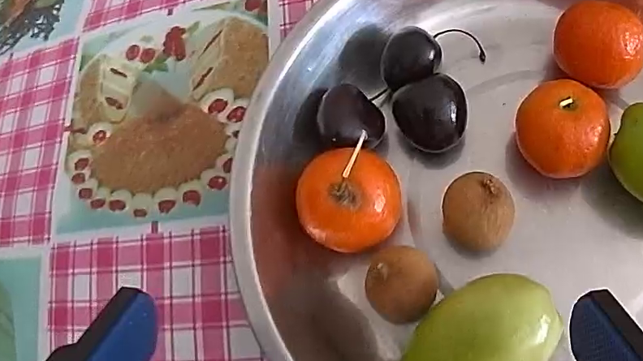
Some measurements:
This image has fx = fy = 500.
1. When handing tools across in bottom-to-top image order, which of the green fruit @ column 487, row 337 or the dark cherry @ column 429, row 110 passes over last?
The dark cherry
2. Which way does the green fruit @ column 487, row 337 travel if it's shoved inward, toward the photo's middle, left or right?
Left
3. If the image were cropped to keep only x >= width / 2, would the dark cherry @ column 429, row 110 be cut out?
No
